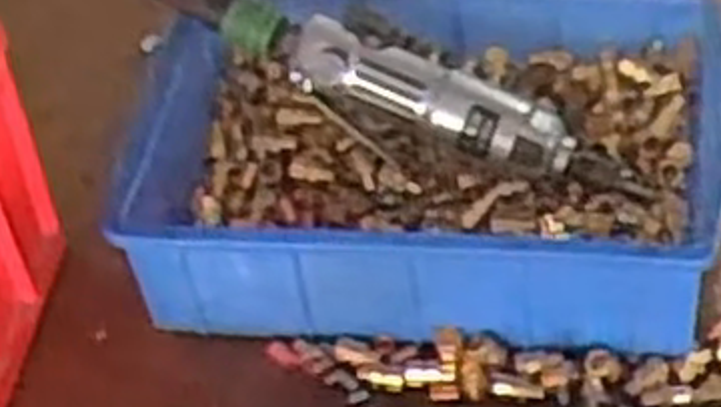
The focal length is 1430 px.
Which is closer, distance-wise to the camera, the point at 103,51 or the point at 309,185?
the point at 309,185

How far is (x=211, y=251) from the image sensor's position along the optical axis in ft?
2.26

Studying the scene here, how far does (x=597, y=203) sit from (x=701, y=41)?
0.11 metres

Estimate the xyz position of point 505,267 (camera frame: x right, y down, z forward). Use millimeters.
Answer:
(68, 30, 666)

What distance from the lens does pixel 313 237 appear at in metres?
0.67

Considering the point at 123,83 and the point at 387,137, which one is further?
the point at 123,83

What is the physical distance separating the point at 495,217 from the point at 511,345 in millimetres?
79

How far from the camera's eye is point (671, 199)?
0.73m

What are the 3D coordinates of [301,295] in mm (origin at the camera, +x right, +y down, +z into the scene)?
(-29, 45, 709)

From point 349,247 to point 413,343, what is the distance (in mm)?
77

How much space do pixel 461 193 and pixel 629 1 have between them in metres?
0.14

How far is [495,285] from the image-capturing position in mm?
677

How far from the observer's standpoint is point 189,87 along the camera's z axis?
2.638 ft

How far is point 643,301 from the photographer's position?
66.4 centimetres

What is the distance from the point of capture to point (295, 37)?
30.56 inches

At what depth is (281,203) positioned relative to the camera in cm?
79.1

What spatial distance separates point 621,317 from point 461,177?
5.58 inches

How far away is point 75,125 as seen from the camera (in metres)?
0.90

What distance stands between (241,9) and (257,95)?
0.05m

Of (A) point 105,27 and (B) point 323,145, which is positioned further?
(A) point 105,27

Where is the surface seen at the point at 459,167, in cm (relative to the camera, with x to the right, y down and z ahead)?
(5.4, -2.0, 78.0)
